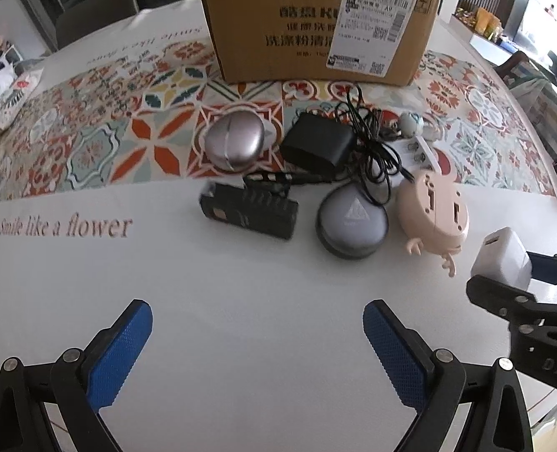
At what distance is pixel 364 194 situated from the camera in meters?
0.176

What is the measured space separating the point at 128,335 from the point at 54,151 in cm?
33.3

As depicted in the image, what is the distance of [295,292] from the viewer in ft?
0.581

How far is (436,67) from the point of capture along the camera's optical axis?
291 mm

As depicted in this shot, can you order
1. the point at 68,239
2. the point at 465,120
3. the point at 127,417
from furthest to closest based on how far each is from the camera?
the point at 465,120, the point at 68,239, the point at 127,417

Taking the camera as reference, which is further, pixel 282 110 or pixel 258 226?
pixel 282 110

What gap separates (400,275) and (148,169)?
24.2 centimetres

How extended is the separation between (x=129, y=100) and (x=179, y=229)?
0.703ft

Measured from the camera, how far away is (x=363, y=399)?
14.6 cm

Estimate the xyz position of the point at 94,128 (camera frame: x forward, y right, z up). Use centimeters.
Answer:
(25.0, -23.4, 12.8)

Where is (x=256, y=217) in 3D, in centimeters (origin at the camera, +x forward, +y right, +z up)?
(17.7, -1.5, 0.6)

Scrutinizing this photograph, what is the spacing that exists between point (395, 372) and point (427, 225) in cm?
11.3

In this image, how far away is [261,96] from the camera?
0.826ft

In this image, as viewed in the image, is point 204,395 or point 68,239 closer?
point 204,395

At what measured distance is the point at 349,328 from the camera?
0.547ft

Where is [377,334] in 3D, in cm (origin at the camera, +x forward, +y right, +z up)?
(9.7, 4.3, -4.6)

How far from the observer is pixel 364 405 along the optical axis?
0.144 metres

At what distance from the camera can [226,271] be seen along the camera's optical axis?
0.184 metres

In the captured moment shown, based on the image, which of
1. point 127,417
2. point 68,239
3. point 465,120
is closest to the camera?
point 127,417

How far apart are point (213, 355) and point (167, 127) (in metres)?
0.226

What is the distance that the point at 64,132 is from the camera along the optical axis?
0.256m

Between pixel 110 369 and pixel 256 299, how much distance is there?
120mm

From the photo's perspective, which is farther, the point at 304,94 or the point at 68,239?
the point at 304,94
